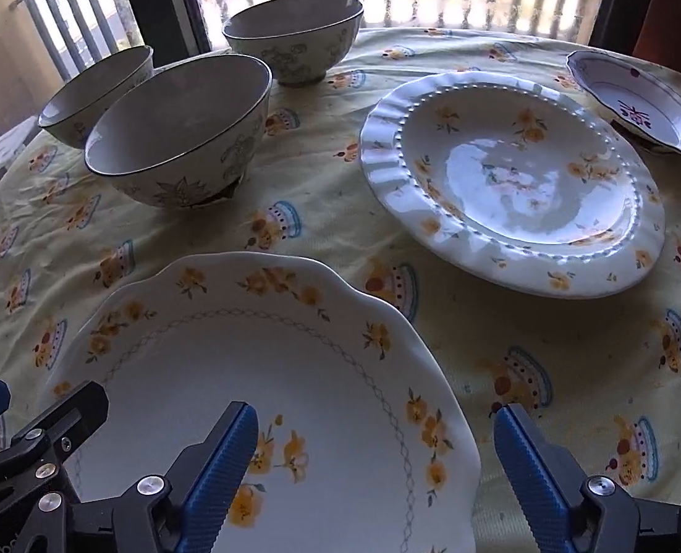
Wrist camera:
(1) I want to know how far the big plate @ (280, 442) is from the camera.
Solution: 0.160 meters
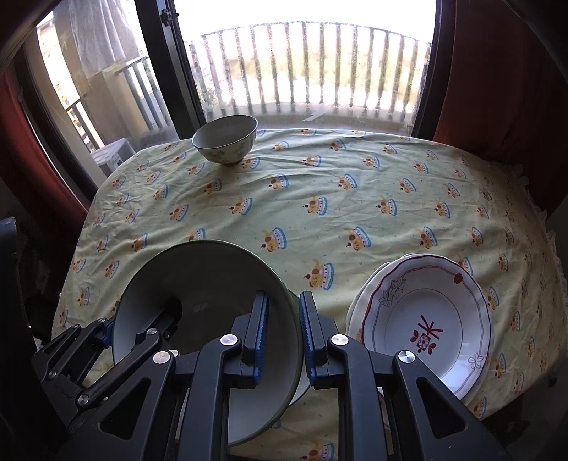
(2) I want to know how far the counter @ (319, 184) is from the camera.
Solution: 0.351 meters
